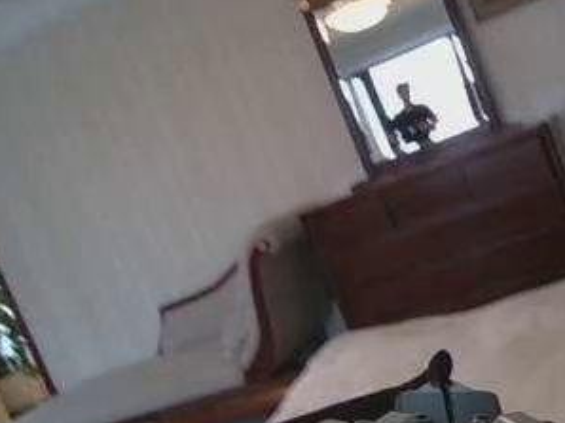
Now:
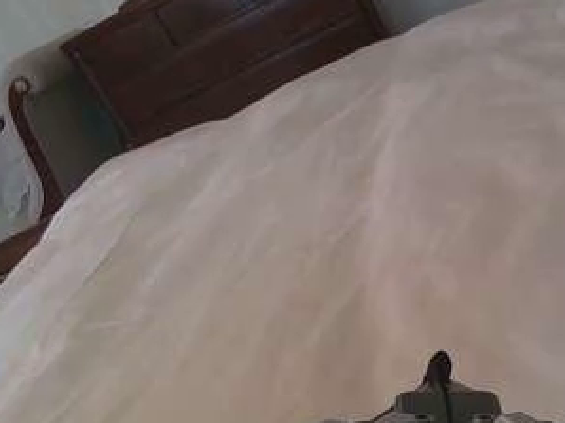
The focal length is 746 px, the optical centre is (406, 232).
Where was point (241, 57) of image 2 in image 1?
[451, 245]
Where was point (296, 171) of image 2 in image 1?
[532, 398]
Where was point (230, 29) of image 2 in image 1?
[446, 219]
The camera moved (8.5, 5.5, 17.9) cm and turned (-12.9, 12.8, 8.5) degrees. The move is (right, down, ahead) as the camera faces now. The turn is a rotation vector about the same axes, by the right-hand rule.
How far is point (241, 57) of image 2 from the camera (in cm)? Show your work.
In image 1: (451, 245)
Lens distortion: small
Without the rotation = (451, 245) rotated by (12.9, -12.8, -8.5) degrees = (271, 79)
Shift in x = 271 − 241 = 30 px
Pixels from centre = 271 − 406 = -135 px
Depth = (focal length × move right − pixels from centre × move ahead) / shift = (746 × 8.5 − (-135) × 17.9) / 30 = (6341 − (-2416.5)) / 30 = 8757.5 / 30 = 291.9 cm
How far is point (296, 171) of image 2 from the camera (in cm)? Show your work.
In image 1: (532, 398)
Lens distortion: small
Without the rotation = (532, 398) rotated by (12.9, -12.8, -8.5) degrees = (373, 219)
Shift in x = 373 − 296 = 77 px
Pixels from centre = 373 − 406 = -33 px
Depth = (focal length × move right − pixels from centre × move ahead) / shift = (746 × 8.5 − (-33) × 17.9) / 77 = (6341 − (-590.7)) / 77 = 6931.7 / 77 = 90.0 cm
